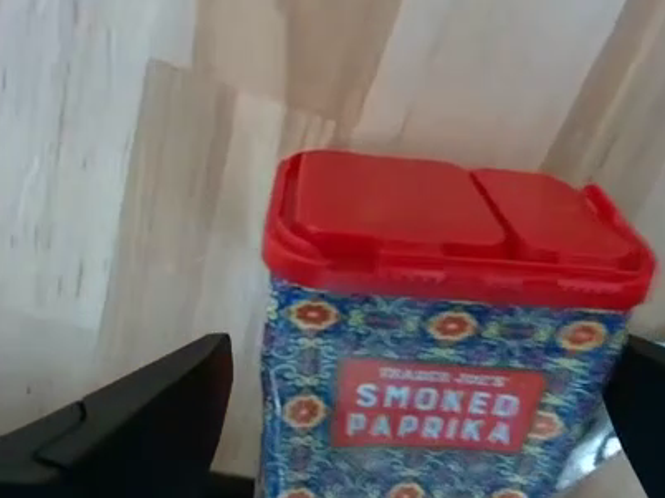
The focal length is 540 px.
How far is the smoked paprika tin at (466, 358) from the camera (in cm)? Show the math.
Real size ≈ 6.1 cm
Edges: (262, 350), (614, 364)
Size in the image = √((614 - 262)² + (364 - 350)²) = 352 px
Depth = focal length · real size / size in the image = 540 · 6.1 / 352 = 9.4 cm
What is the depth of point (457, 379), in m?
0.092
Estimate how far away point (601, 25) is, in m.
0.110
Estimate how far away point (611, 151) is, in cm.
12.5
